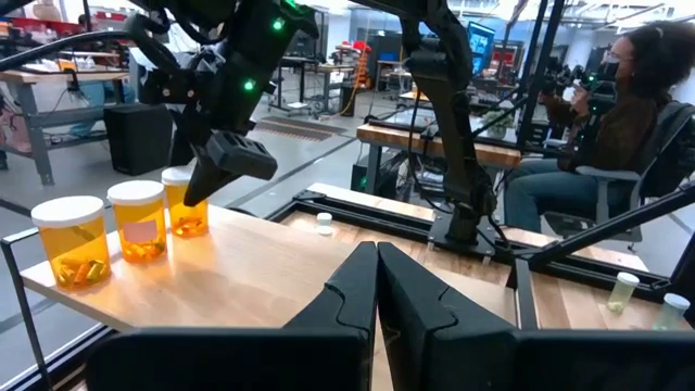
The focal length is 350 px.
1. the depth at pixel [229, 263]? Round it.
13 inches
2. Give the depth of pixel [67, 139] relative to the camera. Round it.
120 inches
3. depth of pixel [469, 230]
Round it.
27 inches
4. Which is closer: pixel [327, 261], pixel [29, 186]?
pixel [327, 261]
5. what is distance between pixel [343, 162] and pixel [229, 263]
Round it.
135 inches
